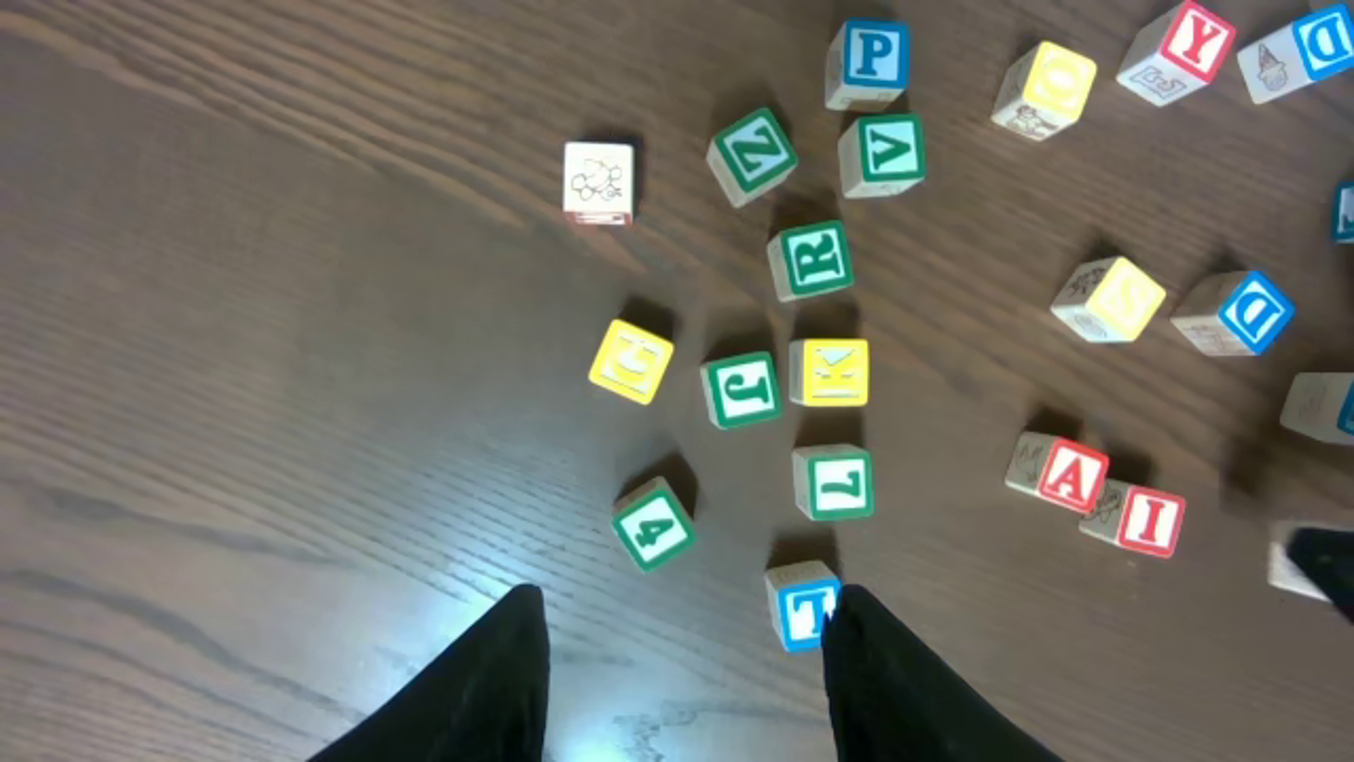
### Quick check: the green block seen at column 741, row 384 wider than 0.83 in? Write 1 for yes and 0 for no.
1

### how wide would u say the yellow block seen at column 627, row 367 is
Give it in inches.
About 1.2 in.

### Depth to the green block seen at column 741, row 384, please. Give it in inches.
About 12.2 in.

